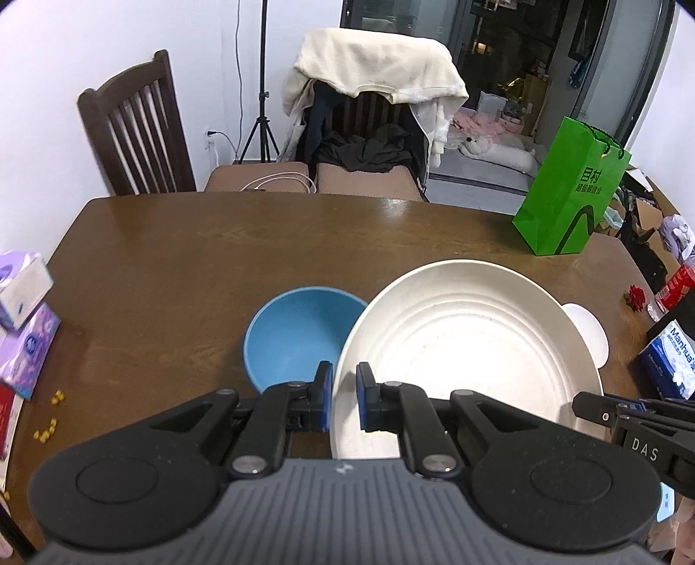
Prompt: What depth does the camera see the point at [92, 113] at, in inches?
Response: approx. 18.2 in

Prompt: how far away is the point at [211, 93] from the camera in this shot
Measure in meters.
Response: approx. 1.258 m

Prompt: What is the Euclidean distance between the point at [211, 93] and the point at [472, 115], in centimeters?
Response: approx. 282.2 cm

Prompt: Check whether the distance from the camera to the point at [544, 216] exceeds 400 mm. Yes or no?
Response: yes

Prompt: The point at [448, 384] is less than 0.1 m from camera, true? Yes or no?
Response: no

